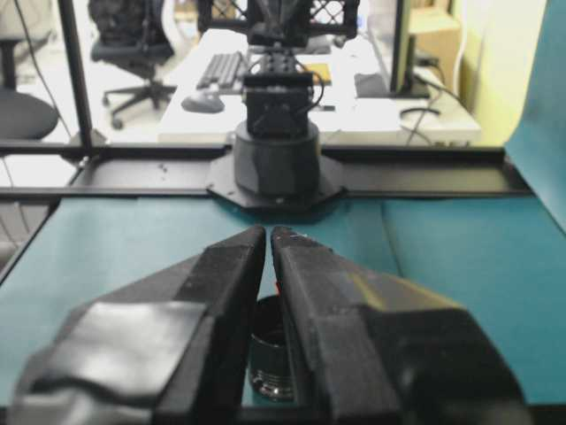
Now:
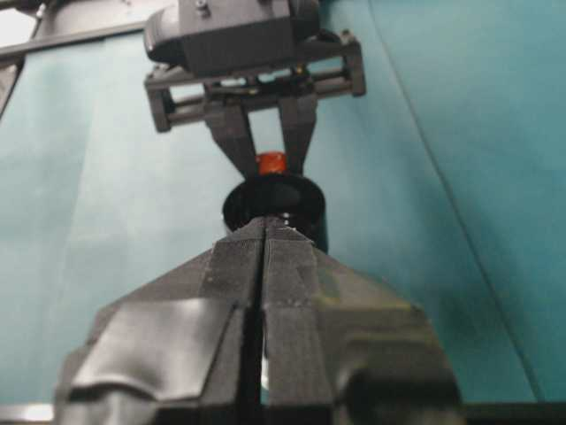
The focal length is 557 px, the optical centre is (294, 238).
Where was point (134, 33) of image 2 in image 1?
[165, 197]
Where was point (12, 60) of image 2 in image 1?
[48, 201]
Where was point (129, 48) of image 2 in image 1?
[158, 209]
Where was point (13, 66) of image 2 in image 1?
[47, 206]
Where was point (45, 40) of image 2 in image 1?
[82, 189]
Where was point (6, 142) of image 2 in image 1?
[25, 274]
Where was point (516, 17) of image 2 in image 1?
[512, 242]
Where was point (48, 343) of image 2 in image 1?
out of view
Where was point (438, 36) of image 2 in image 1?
[442, 247]
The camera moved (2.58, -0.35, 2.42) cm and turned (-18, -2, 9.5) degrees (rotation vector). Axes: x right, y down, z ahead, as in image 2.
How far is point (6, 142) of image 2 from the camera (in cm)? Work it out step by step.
In image 1: (25, 274)
Lens distortion: small
Corrected for the turn = (25, 274) rotated by (18, 2, -9.5) degrees = (39, 141)
Parallax in x = 39 − 6 = 33 px
Pixels from centre = 39 − 294 = -255 px
Depth = (focal length × move right − pixels from centre × move ahead) ÷ parallax = (557 × 2.58 − (-255) × 2.42) ÷ 33 = (1437.06 − (-617.1)) ÷ 33 = 2054.16 ÷ 33 = 62.2 cm
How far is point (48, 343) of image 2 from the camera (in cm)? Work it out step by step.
In image 1: out of view, so can't triangulate
Depth by eye ≈ 43.0 cm
